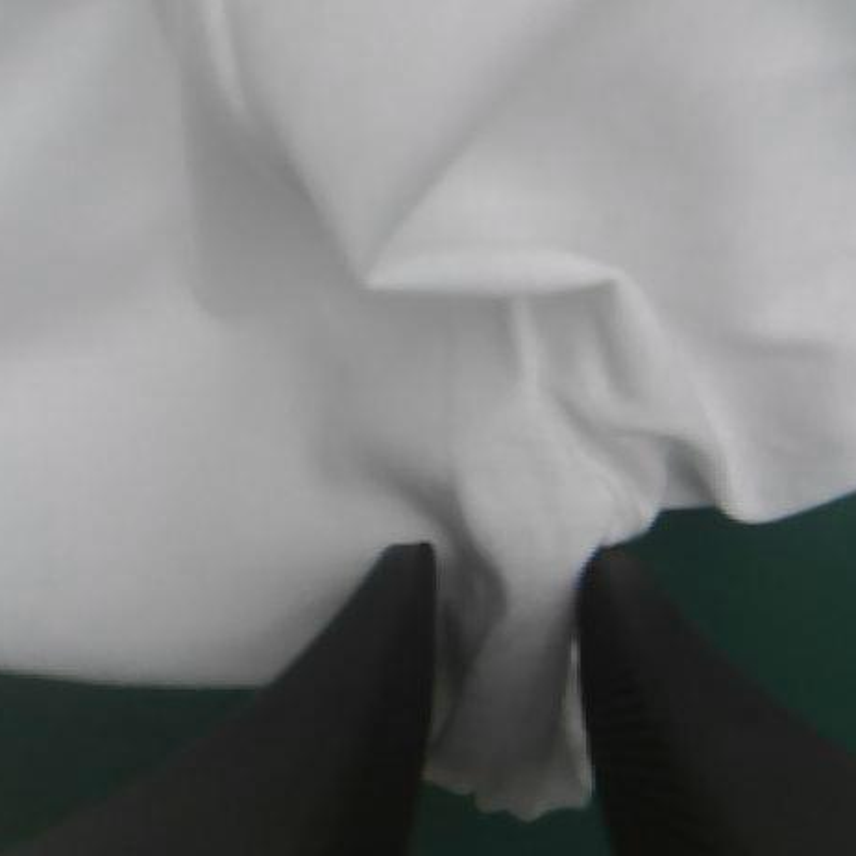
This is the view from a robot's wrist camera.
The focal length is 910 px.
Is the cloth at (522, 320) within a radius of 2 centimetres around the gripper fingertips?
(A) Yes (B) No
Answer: B
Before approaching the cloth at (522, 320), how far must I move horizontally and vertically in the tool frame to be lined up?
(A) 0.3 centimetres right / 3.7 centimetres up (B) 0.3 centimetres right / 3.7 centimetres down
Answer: A
